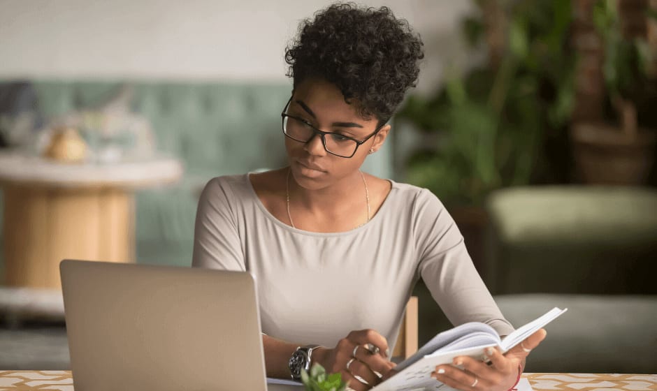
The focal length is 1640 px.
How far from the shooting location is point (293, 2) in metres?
10.4

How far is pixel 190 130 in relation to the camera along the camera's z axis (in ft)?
32.5

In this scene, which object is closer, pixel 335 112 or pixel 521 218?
pixel 335 112

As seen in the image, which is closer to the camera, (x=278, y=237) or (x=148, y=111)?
(x=278, y=237)

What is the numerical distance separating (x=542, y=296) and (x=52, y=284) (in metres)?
3.60

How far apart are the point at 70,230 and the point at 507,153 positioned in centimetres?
345

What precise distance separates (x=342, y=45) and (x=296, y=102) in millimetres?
139

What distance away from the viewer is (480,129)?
9.64 m

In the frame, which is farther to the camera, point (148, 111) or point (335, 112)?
point (148, 111)

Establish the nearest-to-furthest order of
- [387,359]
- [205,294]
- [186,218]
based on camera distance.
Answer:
[205,294]
[387,359]
[186,218]

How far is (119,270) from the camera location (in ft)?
6.89

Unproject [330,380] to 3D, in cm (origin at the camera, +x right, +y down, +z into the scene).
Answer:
(0, 23, 200)

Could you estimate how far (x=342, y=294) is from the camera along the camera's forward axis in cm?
315

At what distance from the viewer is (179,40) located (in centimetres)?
1034

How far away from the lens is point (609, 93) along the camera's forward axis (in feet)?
30.6

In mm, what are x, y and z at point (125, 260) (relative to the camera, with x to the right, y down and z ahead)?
(-988, 315, 7969)

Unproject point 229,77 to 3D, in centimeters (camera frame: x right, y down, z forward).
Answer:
(-63, -75, 1038)

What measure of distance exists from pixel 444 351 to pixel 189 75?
8.31 meters

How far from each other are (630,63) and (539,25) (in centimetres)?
94

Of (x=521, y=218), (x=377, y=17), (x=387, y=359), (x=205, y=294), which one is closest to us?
(x=205, y=294)

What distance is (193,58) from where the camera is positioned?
1036 cm

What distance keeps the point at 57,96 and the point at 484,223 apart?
8.75 ft

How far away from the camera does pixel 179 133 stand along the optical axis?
32.5 feet
